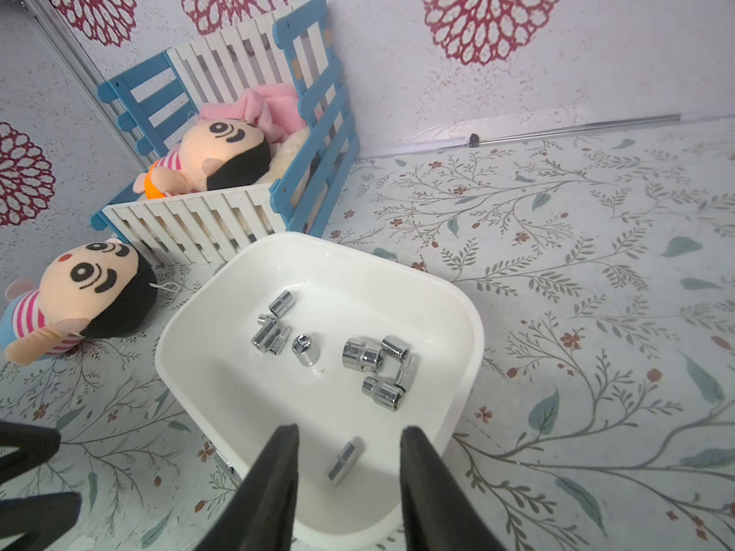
Depth reading at the single screw near [343, 460]?
1) 0.45 m
2) 0.22 m

2

depth from camera for point [564, 359]
1) 0.11 m
2) 0.24 m
3) 0.02 m
4) 0.05 m

2

Let me know the depth of point [146, 394].
1) 0.31 m
2) 0.15 m

1

Estimate the real-world distance between point [234, 106] and point [146, 394].
1) 0.21 m
2) 0.63 m
3) 0.37 m

3

So how far away from us is the toy crib near [220, 215] in this picture?
1) 0.36 m
2) 0.64 m

1

Need depth of point [90, 265] from the camera.
1) 0.15 m
2) 0.22 m
3) 0.32 m

3

